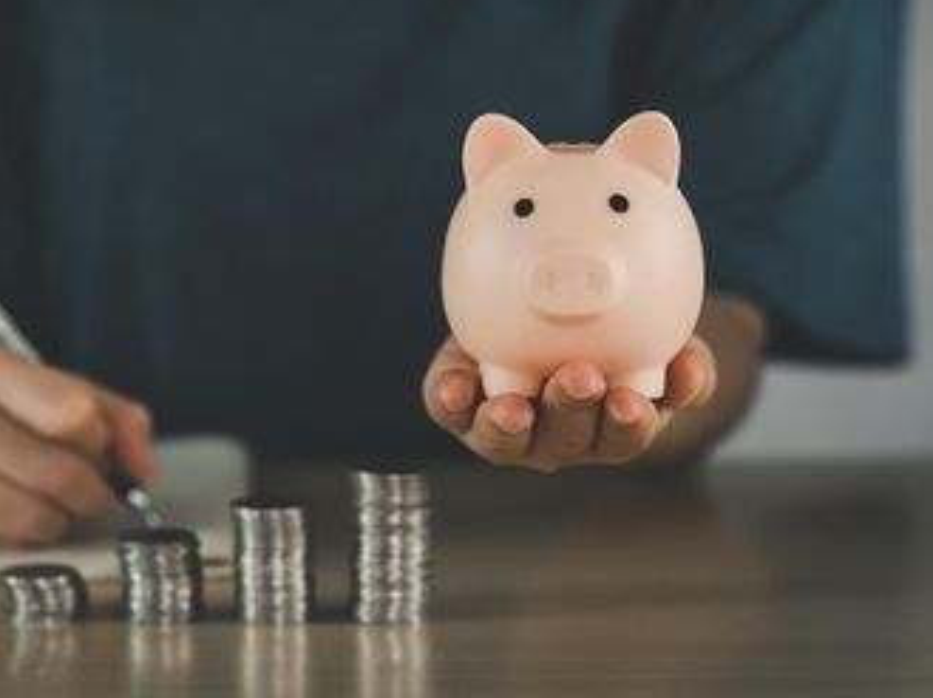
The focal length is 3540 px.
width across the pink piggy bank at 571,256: 7.7 centimetres
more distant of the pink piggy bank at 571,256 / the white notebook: the white notebook
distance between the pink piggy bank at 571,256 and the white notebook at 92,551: 31.0 centimetres
